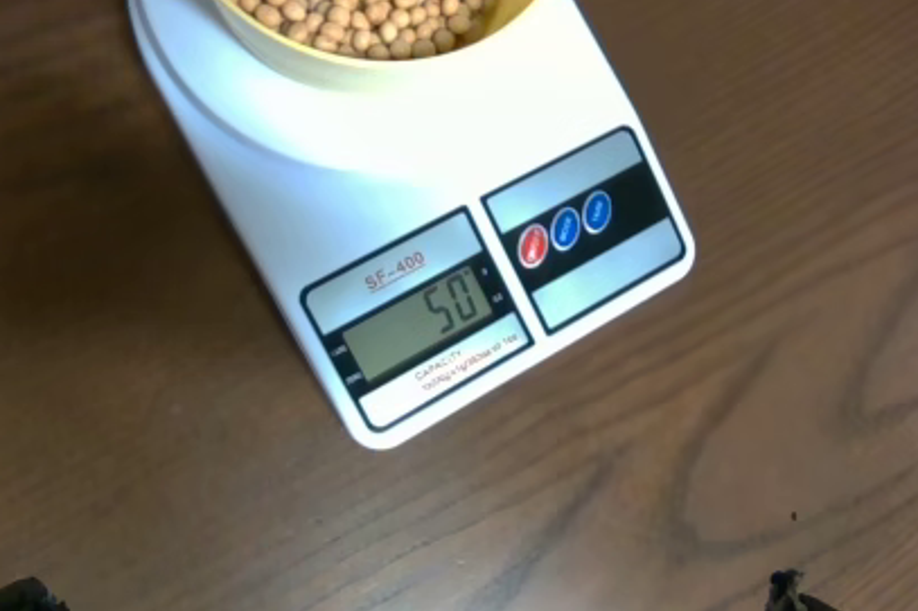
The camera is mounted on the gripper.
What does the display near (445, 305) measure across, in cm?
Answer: 1.9 centimetres
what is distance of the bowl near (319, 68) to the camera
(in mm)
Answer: 201 millimetres
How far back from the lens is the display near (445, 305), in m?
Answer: 0.255 metres
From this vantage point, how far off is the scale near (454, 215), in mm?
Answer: 255 millimetres
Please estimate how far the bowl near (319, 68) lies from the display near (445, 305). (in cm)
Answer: 8.8 centimetres
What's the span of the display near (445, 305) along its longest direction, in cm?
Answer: 5.1 centimetres
